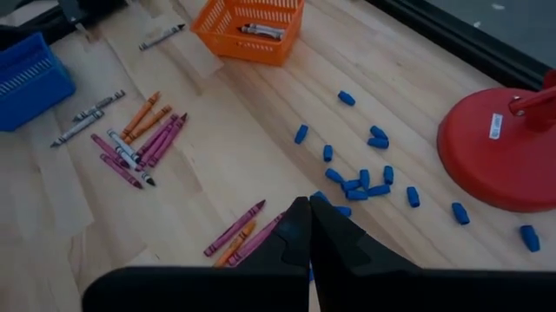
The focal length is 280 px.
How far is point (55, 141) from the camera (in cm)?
43.2
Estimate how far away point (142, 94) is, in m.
0.454
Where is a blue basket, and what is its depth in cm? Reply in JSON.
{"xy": [37, 85], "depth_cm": 43.5}
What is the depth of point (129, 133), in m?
0.416
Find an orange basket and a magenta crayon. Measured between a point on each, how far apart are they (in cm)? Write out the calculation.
Orange basket: pixel (227, 14), depth ≈ 48.0 cm
Magenta crayon: pixel (224, 237), depth ≈ 32.8 cm
Difference in the image plane ≈ 33.9 cm
Depth difference = 48.0 - 32.8 = 15.2 cm
Straight-line distance = √(difference in the image plane² + depth difference²) = √(33.9² + 15.2²) = 37.2 cm
